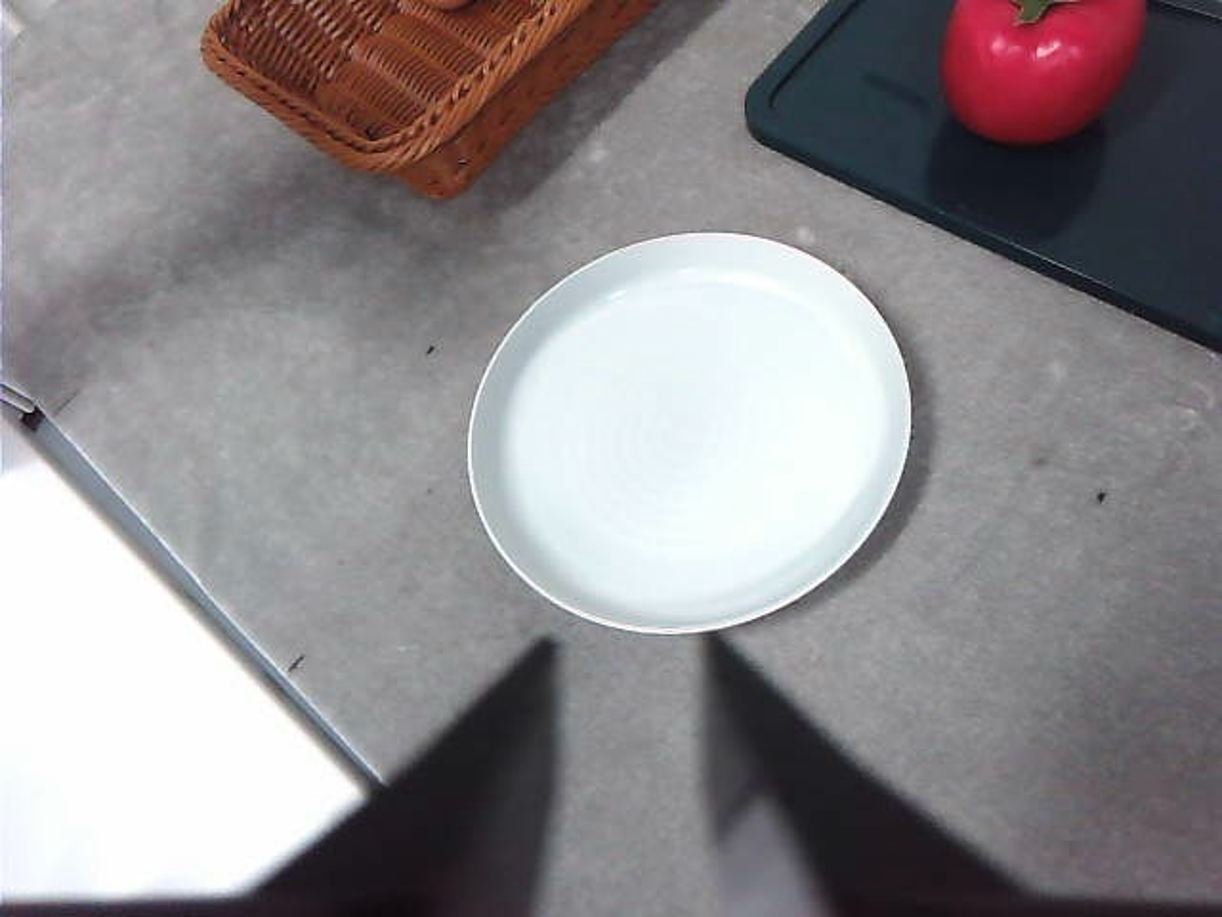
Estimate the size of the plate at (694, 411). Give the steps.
Physical size ~ 18.3 cm
Edge pixels: (470, 433), (907, 433)
Apparent size = 907 - 470 = 437 px
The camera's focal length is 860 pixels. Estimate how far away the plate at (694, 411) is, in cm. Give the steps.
Distance from the camera = focal length * physical size / apparent size = 860 * 18.3 / 437 = 36.0 cm
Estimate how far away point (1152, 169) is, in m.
0.369
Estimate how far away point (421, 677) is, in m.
0.357
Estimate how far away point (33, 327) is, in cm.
50.7
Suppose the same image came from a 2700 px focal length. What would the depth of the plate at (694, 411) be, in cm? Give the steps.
Distance from the camera = focal length * physical size / apparent size = 2700 * 18.3 / 437 = 113.1 cm
